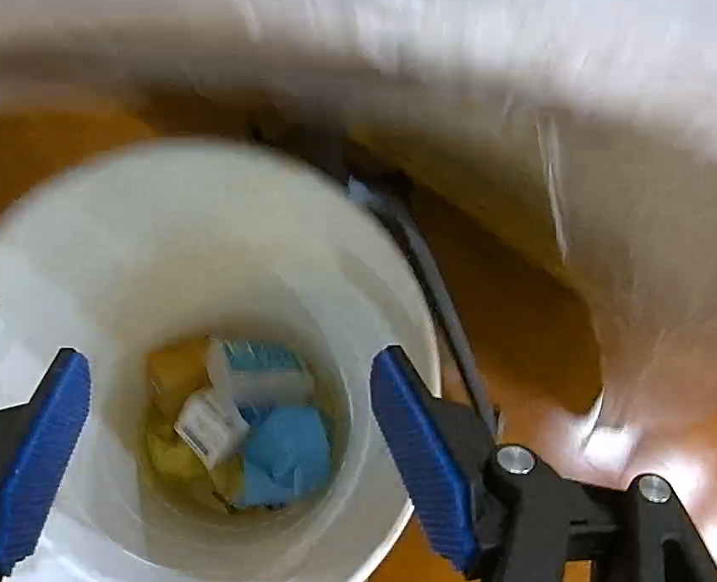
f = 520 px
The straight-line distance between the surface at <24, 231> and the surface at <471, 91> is 27.4 centimeters.
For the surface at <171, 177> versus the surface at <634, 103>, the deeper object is the surface at <171, 177>.
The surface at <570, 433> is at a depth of 89.4 centimeters.
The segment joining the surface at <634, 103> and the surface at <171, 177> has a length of 26.3 centimeters.
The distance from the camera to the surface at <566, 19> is 11.0 centimeters.
